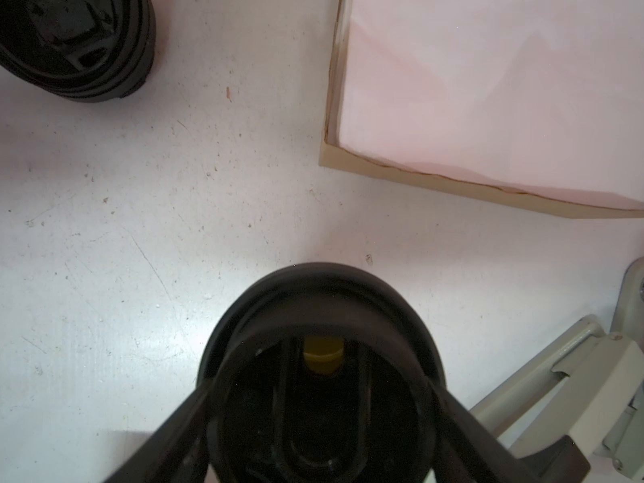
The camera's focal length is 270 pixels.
The stapler seen at (634, 376) appears at a camera distance of 188 millimetres.
The surface at (90, 117) lies at roughly 190 millimetres from the camera.
From the lens, the surface at (630, 50) is about 175 millimetres away.
